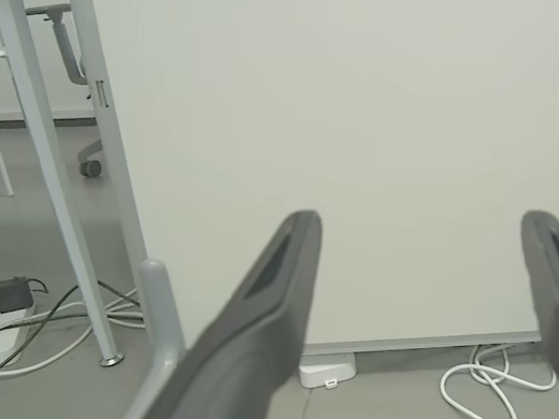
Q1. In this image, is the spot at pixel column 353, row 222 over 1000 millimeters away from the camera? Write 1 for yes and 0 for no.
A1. 0

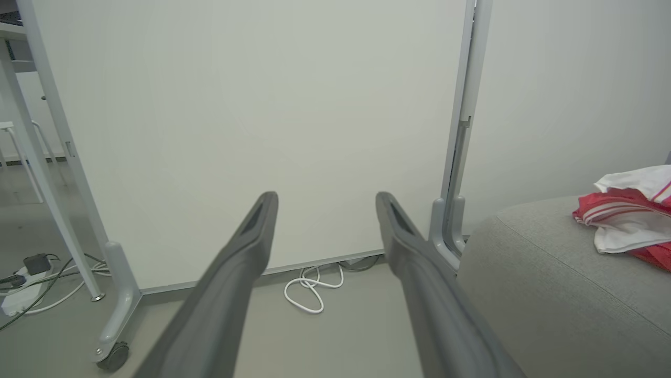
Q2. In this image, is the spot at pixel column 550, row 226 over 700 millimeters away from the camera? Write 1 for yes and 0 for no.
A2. 0

